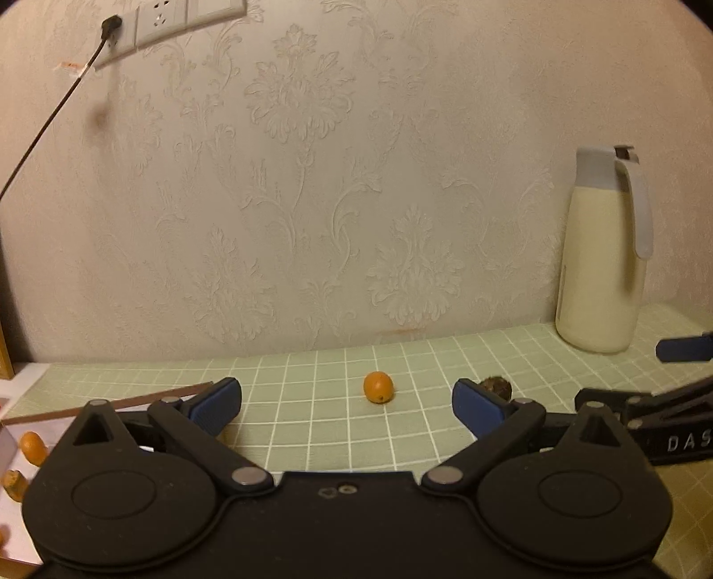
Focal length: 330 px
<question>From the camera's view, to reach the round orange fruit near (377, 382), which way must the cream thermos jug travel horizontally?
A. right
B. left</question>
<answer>B. left</answer>
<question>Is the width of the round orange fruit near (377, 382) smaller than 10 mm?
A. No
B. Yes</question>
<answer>A. No</answer>
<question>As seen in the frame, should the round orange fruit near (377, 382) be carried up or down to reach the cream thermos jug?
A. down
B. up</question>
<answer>B. up</answer>
